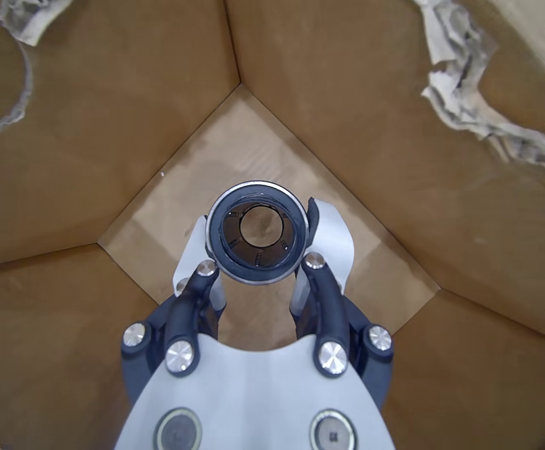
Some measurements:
the depth at pixel (336, 293)? 7.7 centimetres
the depth at pixel (220, 165)? 19.4 centimetres
the depth at pixel (327, 299)? 7.5 centimetres
